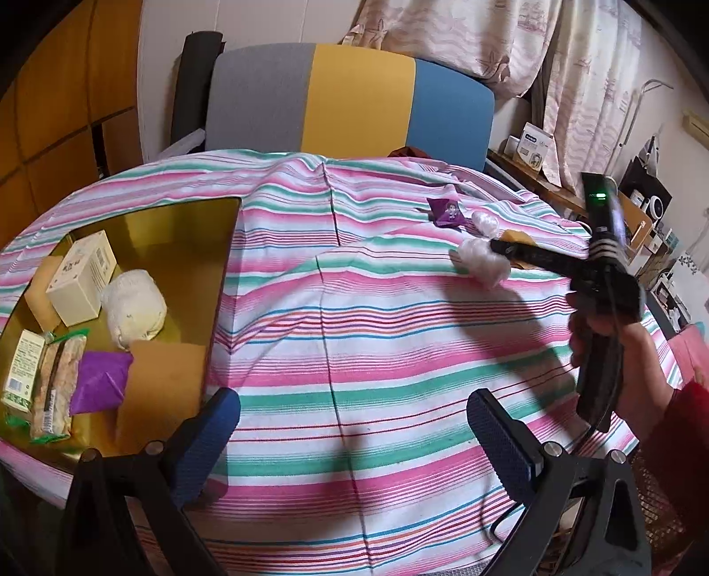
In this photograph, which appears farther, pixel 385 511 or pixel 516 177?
pixel 516 177

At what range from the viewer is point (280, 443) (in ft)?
0.500

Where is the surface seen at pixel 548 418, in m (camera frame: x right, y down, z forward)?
(0.179, 0.099, 0.186)

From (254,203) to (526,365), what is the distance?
369 millimetres

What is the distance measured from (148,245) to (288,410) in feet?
0.899

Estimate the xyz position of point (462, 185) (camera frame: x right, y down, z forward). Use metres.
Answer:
(0.236, -0.266, 0.503)

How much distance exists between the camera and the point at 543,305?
299 millimetres

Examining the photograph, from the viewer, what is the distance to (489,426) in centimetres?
8.4

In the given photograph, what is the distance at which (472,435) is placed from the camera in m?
0.172

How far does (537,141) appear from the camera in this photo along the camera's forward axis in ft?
2.922

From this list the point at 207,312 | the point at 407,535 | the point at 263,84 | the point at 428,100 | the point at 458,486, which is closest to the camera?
the point at 407,535

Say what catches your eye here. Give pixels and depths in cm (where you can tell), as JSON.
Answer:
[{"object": "purple packet", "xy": [446, 211], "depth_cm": 35.8}, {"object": "cream box", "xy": [82, 280]}, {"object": "purple pouch", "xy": [94, 380]}]

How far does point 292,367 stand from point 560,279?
44.3 cm

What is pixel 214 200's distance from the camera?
9.87 inches

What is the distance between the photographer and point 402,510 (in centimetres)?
13.4

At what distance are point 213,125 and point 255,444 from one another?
105.6 centimetres

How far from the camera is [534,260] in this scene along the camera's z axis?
0.605ft

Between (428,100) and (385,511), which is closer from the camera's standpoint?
(385,511)
